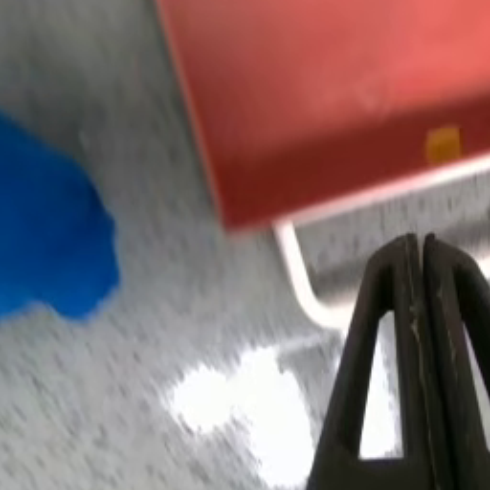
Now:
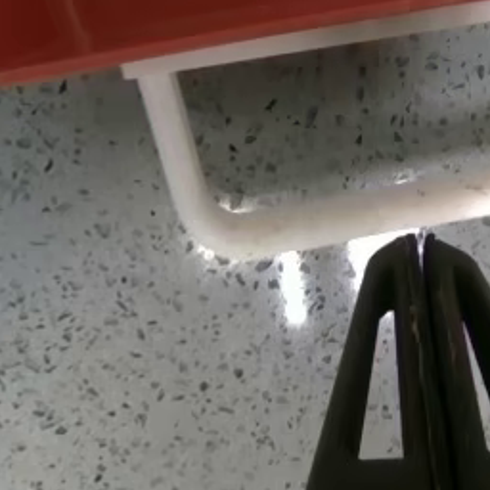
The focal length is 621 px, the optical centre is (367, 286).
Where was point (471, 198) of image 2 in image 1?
hidden
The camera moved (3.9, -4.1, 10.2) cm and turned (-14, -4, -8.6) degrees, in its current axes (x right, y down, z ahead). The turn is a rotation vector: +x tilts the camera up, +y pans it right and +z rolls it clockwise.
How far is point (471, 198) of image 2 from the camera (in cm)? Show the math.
Match in image 1: hidden, so can't triangulate
Estimated depth ≈ 16.5 cm
